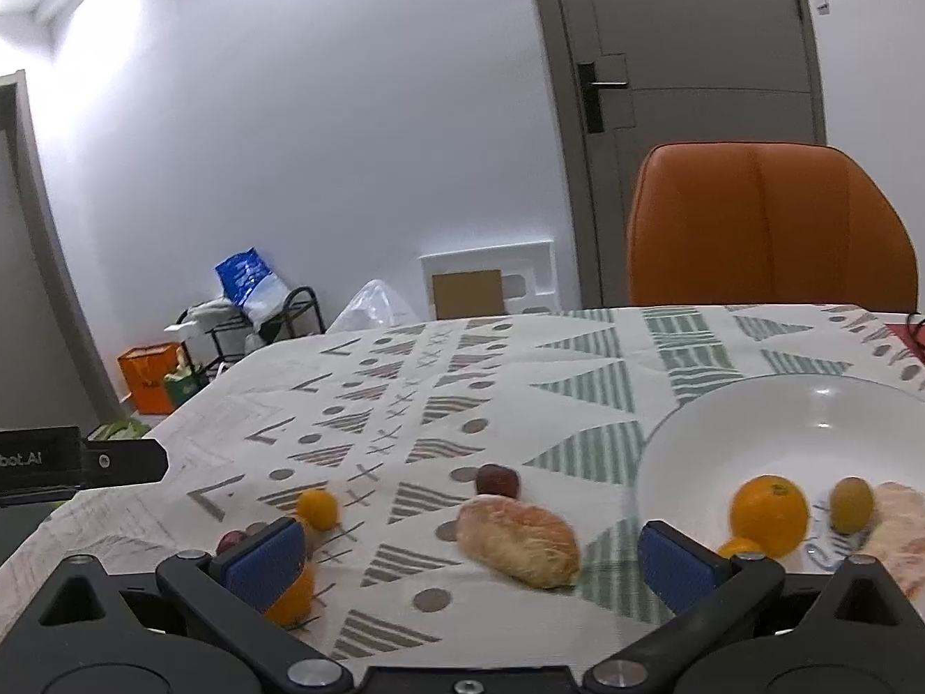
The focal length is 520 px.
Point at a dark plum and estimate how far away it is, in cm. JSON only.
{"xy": [496, 480], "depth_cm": 27.9}
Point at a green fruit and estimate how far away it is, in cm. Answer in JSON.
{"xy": [850, 502], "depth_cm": 19.4}
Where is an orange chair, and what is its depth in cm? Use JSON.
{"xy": [767, 224], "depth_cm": 66.1}
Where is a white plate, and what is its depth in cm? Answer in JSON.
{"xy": [823, 418], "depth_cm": 25.2}
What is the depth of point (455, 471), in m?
0.315
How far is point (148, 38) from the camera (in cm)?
152.0
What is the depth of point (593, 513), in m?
0.259
